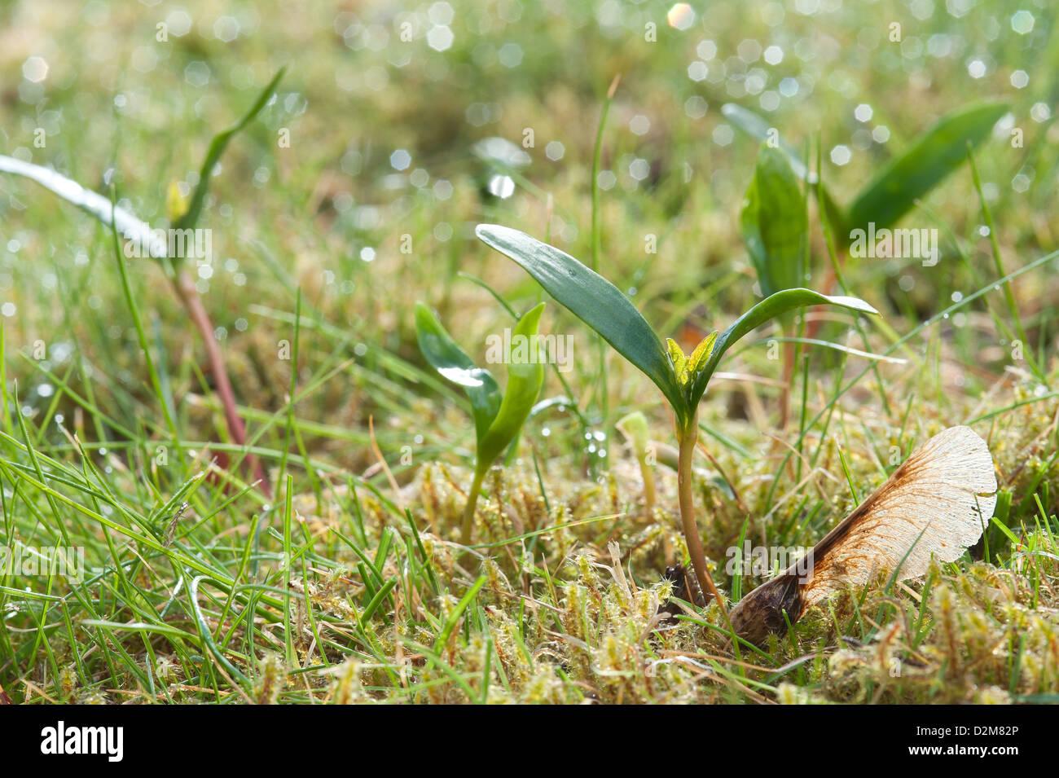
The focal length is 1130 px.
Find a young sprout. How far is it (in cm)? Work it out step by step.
Position in the image: (649, 349)
Edges: (497, 225), (726, 618)
Apparent size = √((726 - 497)² + (618 - 225)²) = 455 px
Real size ≈ 5.5 cm
Depth = focal length × real size / apparent size = 1130 × 5.5 / 455 = 13.7 cm
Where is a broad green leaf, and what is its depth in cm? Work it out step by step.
Position in the image: (591, 303)
Edges: (479, 225), (687, 406)
Apparent size = √((687 - 479)² + (406 - 225)²) = 276 px
Real size ≈ 3.3 cm
Depth = focal length × real size / apparent size = 1130 × 3.3 / 276 = 13.5 cm
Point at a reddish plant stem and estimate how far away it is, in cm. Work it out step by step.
Position in the image: (218, 371)
Edges: (180, 270), (267, 497)
Apparent size = √((267 - 180)² + (497 - 270)²) = 243 px
Real size ≈ 4.1 cm
Depth = focal length × real size / apparent size = 1130 × 4.1 / 243 = 19.1 cm
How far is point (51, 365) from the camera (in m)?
0.220
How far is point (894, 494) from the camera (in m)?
0.138
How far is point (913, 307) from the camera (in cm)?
24.1
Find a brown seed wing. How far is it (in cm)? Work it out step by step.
Position in the image: (911, 516)
Edges: (804, 598), (990, 456)
Apparent size = √((990 - 804)² + (598 - 456)²) = 234 px
Real size ≈ 2.9 cm
Depth = focal length × real size / apparent size = 1130 × 2.9 / 234 = 14.0 cm
